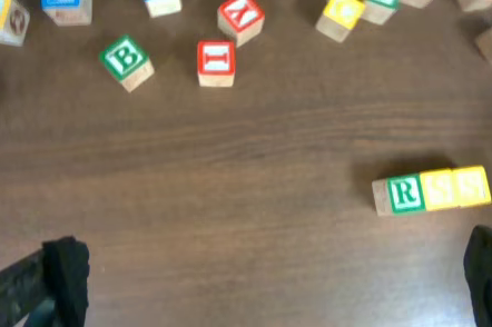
> What does the green cube at [404, 187] measure across?
28 mm
> is the green-edged cube at [125, 58] thinner than 70 mm across
(Y/N)
Y
> Looking at this photo, what's the depth of the green-edged cube at [125, 58]?
293 mm
